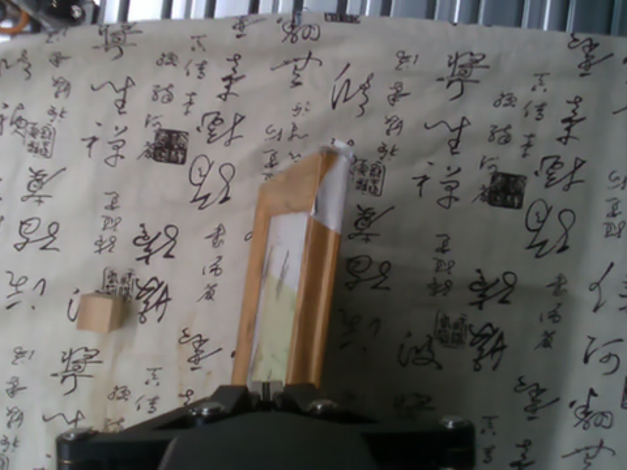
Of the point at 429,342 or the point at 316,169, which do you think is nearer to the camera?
the point at 316,169

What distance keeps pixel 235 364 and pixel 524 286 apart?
26.6 centimetres

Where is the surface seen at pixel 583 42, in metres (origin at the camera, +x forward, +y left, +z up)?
(0.538, -0.237, 0.170)

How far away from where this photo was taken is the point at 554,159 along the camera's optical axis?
1.775ft

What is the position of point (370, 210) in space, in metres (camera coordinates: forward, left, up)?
(0.538, -0.051, 0.022)

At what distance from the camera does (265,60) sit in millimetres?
535

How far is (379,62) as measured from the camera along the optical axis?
535mm

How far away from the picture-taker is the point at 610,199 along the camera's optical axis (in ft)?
1.78

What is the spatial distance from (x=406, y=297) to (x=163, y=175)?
0.25 m

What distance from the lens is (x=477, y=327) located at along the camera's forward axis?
1.770ft

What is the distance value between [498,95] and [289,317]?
33.9 centimetres

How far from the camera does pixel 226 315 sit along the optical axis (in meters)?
0.54

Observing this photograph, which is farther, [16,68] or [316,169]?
[16,68]

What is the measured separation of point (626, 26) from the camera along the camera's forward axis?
1.794 feet

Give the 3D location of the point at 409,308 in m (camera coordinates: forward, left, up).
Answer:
(0.538, -0.086, -0.066)

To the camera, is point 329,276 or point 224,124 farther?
point 224,124

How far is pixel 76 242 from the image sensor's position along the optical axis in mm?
531

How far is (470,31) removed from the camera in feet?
1.76

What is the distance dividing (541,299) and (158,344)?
34.6 cm

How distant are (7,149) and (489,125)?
1.447ft

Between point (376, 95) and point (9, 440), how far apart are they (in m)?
0.46
